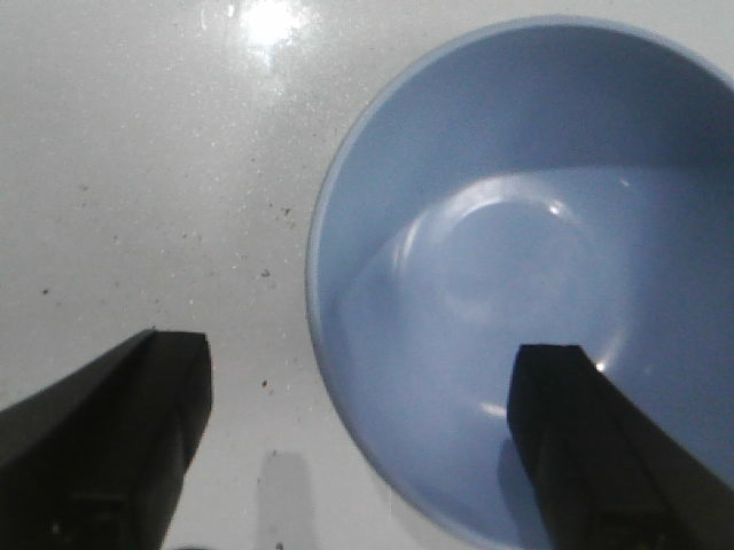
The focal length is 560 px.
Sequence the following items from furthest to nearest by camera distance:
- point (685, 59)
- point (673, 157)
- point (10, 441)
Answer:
1. point (673, 157)
2. point (685, 59)
3. point (10, 441)

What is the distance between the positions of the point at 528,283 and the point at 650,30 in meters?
0.105

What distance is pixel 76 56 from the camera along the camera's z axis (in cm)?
20.2

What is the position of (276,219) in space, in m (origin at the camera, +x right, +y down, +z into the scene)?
(-0.032, -0.011, 0.197)

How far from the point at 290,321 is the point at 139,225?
0.062 meters

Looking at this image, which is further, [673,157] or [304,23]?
[304,23]

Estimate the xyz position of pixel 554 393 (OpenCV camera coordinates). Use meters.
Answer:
(0.030, 0.024, 0.092)

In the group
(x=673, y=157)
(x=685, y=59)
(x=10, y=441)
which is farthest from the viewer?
(x=673, y=157)

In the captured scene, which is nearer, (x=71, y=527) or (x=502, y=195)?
(x=71, y=527)

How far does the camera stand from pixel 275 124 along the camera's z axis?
0.659 feet

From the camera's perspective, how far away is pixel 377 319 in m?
0.180

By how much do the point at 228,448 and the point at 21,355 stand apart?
3.01 inches

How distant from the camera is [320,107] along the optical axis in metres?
0.202

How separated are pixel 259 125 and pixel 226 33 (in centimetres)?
3.6

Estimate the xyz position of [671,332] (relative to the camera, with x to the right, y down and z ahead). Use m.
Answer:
(0.095, 0.026, 0.177)

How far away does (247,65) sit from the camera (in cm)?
20.3

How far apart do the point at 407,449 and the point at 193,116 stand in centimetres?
13.4

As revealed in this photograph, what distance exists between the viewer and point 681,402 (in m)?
0.167

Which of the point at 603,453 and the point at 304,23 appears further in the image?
the point at 304,23

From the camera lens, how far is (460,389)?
0.626 feet

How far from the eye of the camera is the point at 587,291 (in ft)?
0.644

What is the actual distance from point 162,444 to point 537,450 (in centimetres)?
5.8

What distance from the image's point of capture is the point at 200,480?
187 mm
